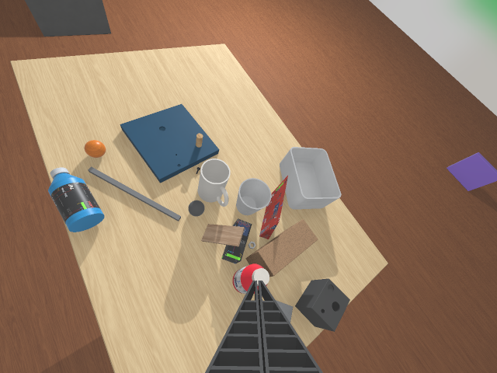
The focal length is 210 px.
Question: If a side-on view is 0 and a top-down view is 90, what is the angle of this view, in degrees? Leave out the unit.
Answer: 59

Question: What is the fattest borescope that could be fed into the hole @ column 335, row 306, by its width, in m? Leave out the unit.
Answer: 0.019

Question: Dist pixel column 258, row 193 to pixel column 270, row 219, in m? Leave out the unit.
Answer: 0.088

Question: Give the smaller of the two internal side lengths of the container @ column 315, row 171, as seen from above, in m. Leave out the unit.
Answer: 0.119

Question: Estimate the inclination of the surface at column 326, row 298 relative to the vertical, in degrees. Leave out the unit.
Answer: 90

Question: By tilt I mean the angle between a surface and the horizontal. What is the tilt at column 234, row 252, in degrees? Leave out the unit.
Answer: 0

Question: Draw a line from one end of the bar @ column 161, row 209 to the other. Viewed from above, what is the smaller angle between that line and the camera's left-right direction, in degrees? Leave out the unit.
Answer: 25

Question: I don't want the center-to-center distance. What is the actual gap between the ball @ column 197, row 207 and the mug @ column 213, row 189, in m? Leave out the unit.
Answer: 0.015

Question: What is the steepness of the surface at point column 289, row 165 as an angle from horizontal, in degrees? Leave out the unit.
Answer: 89

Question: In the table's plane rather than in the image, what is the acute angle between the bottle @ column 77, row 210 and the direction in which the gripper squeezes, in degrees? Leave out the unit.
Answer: 50

